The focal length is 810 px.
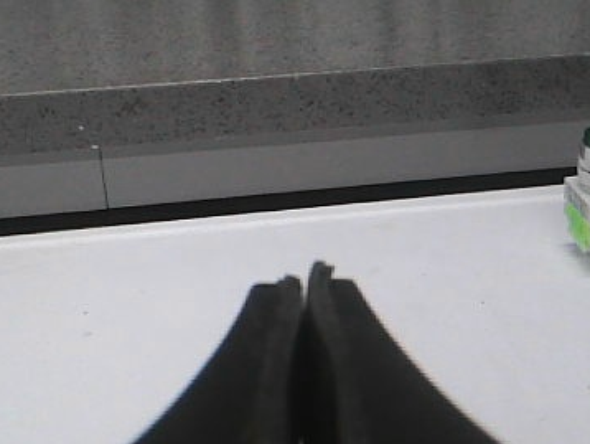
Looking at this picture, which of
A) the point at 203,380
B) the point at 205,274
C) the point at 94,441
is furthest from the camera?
the point at 205,274

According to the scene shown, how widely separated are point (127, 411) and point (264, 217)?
18.9 cm

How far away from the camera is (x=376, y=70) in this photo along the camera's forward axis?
0.501 meters

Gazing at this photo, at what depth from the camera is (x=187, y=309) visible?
1.483 ft

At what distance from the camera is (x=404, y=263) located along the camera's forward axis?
1.587ft

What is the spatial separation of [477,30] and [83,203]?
0.976ft

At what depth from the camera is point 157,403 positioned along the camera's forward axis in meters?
0.388

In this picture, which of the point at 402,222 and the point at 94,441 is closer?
the point at 94,441

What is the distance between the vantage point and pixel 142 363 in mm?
413

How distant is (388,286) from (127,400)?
6.20 inches

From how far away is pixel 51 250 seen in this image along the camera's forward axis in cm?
51.1

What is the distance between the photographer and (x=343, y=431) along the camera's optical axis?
3.28 inches

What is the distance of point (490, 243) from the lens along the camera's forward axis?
50.0cm

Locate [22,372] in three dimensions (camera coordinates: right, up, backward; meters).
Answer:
(-0.134, -0.073, -0.410)

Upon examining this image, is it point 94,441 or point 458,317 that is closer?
point 94,441

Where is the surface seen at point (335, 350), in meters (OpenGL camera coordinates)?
(0.005, -0.015, -0.099)

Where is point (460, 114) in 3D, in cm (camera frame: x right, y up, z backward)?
(10.8, 7.0, -52.2)

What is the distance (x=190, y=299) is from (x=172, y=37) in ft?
0.717

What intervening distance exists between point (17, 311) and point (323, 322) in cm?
38.3

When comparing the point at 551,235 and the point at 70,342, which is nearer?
the point at 70,342

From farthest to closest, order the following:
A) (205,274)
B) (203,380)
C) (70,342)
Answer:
1. (205,274)
2. (70,342)
3. (203,380)

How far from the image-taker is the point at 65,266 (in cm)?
49.5

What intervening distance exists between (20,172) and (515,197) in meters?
0.326
